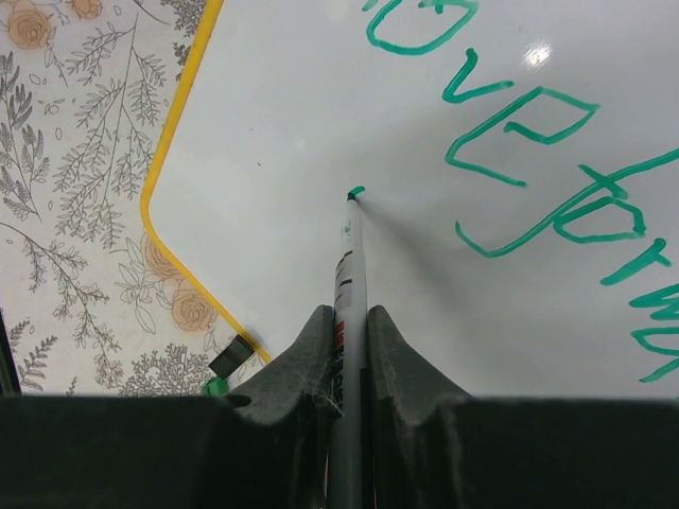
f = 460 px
The direct distance between the board at x=260, y=127 and the grey marker at x=349, y=270 works out to 0.084 meters.
Measured from the camera, the board at x=260, y=127 is 0.194 meters away.
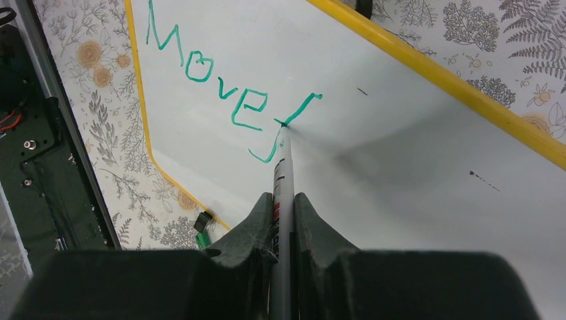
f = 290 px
The direct distance between the grey marker at x=283, y=167 and the f-shaped stroke at x=306, y=104 works out to 0.041 meters.
Measured from the camera, the board at x=414, y=153 is 0.148 meters away.
